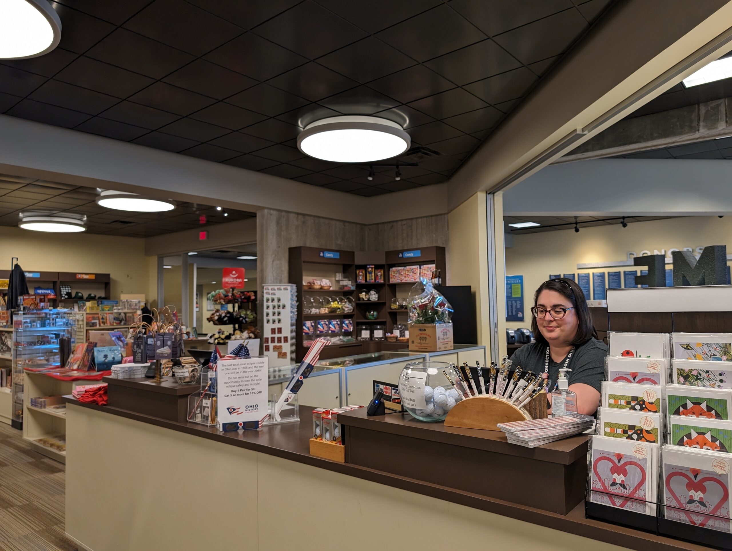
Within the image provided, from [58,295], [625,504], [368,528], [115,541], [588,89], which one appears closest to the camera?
[625,504]

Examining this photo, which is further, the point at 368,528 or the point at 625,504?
the point at 368,528

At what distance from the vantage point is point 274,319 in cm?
715

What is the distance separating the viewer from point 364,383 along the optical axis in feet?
13.6

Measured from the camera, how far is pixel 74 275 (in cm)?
1116

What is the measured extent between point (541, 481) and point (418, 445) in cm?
44

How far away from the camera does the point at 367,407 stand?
2.12 meters

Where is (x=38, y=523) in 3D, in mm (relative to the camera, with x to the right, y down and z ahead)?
(-2610, 1972, 3938)

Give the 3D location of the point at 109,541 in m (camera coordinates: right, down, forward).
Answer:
(-1.60, 1.67, 3.09)

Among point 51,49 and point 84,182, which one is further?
point 84,182

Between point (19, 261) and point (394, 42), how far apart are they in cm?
1037

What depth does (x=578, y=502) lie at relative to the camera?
57.8 inches

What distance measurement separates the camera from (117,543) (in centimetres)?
302

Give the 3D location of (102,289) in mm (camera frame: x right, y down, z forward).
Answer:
(-6321, 333, 11867)

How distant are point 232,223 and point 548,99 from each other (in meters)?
7.32

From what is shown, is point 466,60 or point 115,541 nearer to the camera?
point 115,541

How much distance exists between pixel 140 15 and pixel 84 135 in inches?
109

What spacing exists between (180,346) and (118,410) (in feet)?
1.79

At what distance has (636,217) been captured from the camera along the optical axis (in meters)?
8.70

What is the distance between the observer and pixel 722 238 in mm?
7559

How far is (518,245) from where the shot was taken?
11070 mm

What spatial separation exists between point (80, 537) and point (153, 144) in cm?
430

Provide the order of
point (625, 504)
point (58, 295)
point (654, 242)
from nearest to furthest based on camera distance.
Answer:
point (625, 504)
point (654, 242)
point (58, 295)
